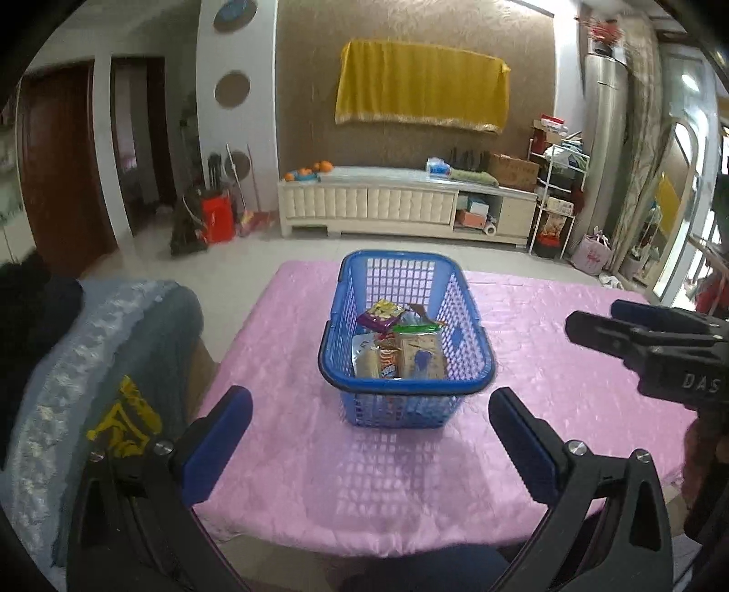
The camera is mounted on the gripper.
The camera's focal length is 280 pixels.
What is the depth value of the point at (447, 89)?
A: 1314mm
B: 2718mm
A
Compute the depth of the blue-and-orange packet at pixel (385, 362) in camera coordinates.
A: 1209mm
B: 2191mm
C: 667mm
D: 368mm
D
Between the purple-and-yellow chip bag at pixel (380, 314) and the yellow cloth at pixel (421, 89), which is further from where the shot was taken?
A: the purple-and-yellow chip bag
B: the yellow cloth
B
